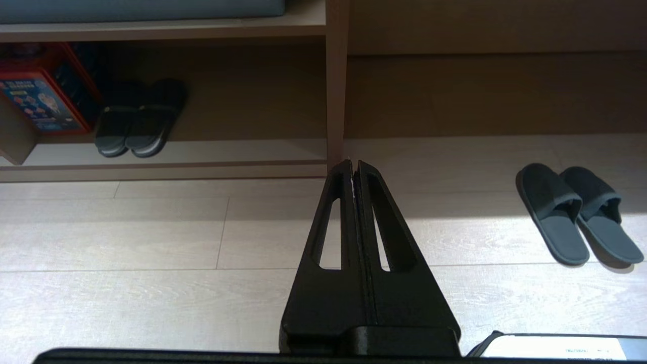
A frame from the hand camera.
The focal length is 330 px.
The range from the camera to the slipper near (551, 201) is 0.77m.
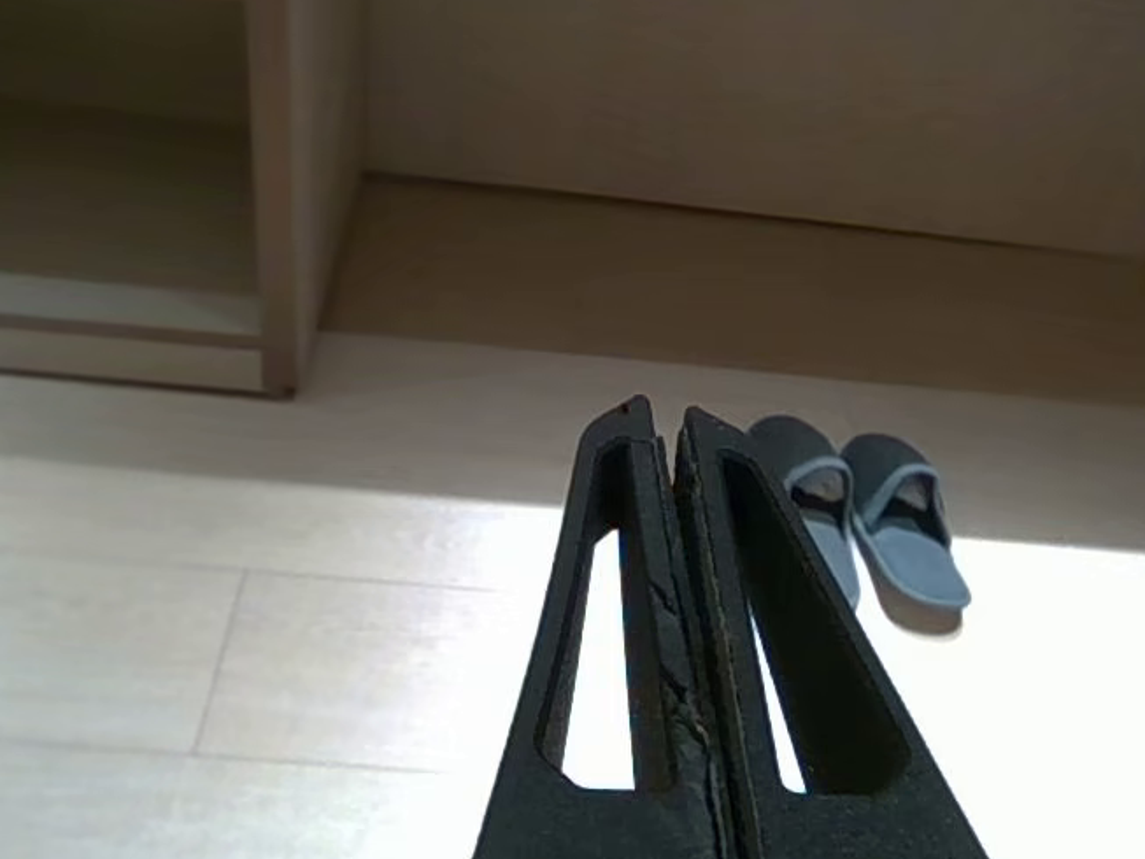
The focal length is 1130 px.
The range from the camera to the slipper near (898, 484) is 1.11m.
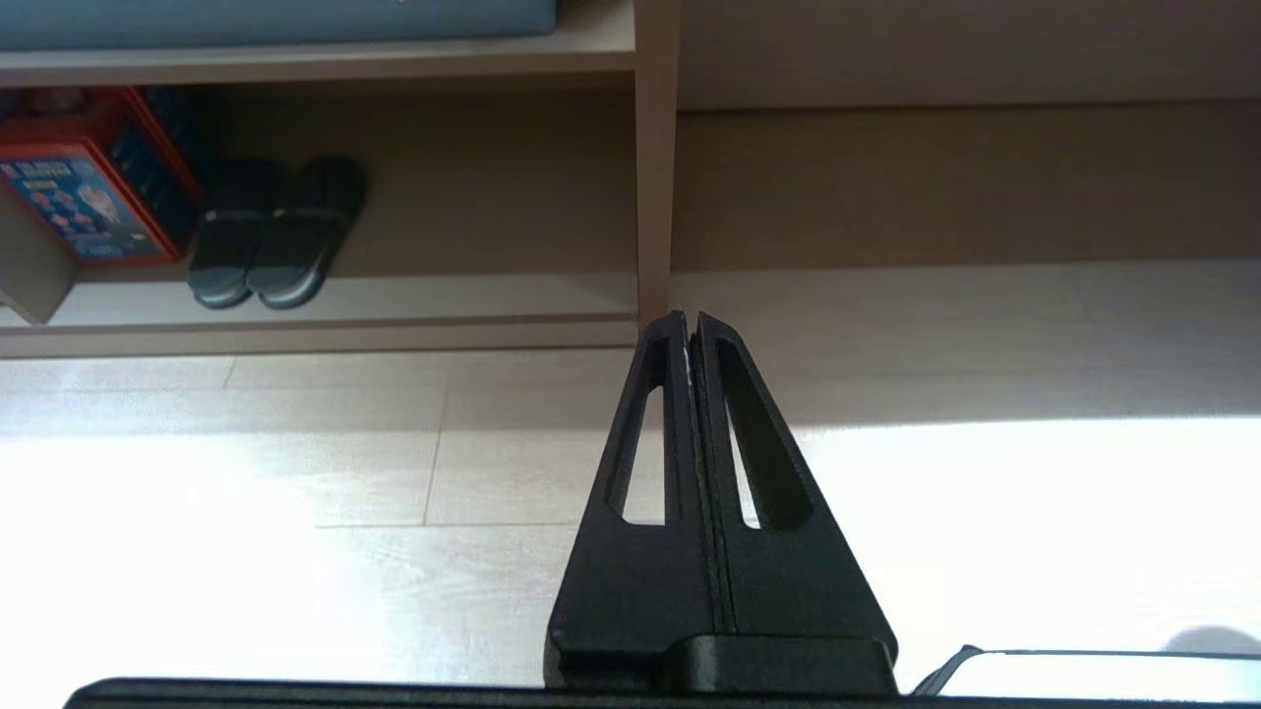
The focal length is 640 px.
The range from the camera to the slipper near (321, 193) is 0.92m.
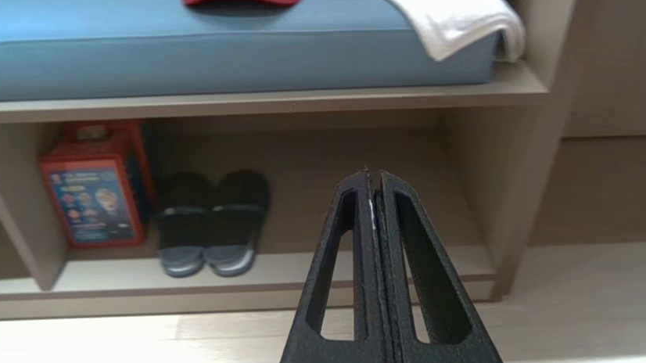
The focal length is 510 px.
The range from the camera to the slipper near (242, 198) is 1.01m.
